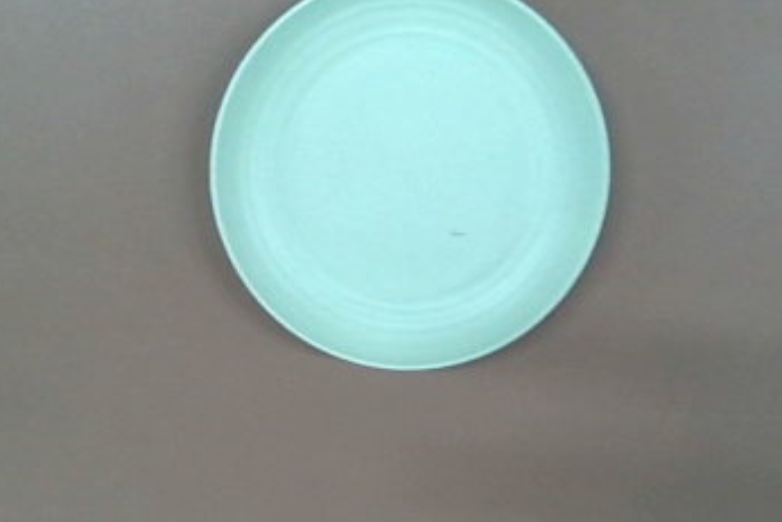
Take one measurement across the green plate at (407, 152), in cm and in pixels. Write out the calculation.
Actual size ≈ 22.7 cm
Edge pixels: (211, 169), (609, 169)
Apparent size = 609 - 211 = 398 px
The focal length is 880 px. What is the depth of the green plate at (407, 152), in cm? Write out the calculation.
Depth = focal length · actual size / apparent size = 880 · 22.7 / 398 = 50.2 cm
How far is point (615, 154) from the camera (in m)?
0.513
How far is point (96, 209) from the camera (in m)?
0.533
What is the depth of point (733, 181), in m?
0.515
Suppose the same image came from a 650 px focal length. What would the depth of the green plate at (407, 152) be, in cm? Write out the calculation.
Depth = focal length · actual size / apparent size = 650 · 22.7 / 398 = 37.1 cm
